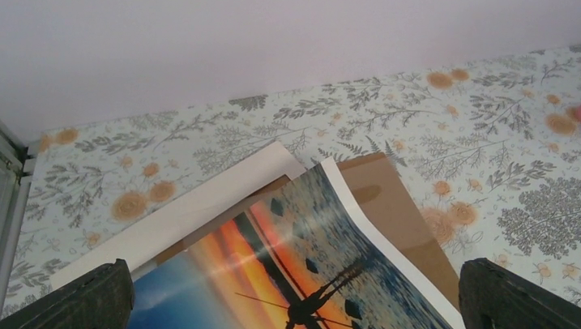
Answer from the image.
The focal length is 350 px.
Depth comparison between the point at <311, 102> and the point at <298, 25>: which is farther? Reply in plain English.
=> The point at <311, 102> is more distant.
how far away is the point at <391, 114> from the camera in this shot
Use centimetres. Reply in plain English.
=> 51.8 centimeters or so.
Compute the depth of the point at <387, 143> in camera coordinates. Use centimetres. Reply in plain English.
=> The camera is 48.5 centimeters from the point at <387, 143>.
